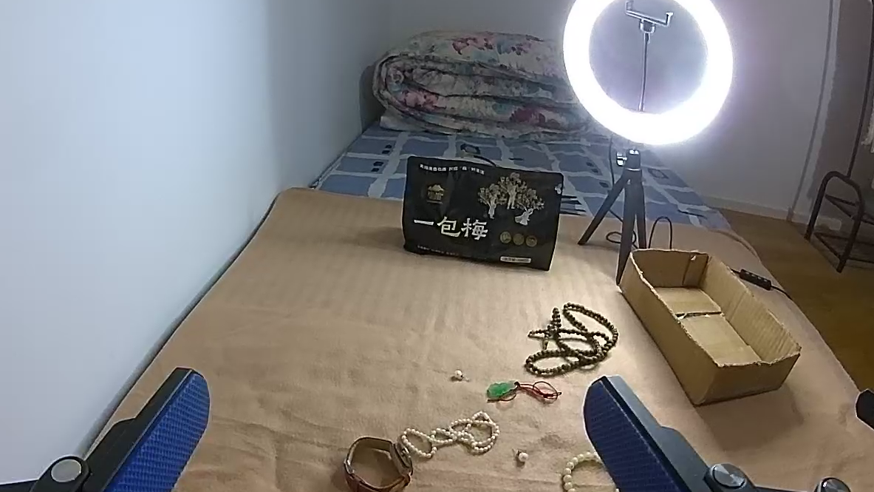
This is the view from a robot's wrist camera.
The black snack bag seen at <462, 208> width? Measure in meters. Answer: 0.15 meters.
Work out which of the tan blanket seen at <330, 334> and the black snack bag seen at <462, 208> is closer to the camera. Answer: The tan blanket.
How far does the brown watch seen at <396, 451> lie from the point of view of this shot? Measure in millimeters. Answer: 383 millimeters.
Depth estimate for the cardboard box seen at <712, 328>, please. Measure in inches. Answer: 21 inches.
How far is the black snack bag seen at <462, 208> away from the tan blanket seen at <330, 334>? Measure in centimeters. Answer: 28 centimeters.
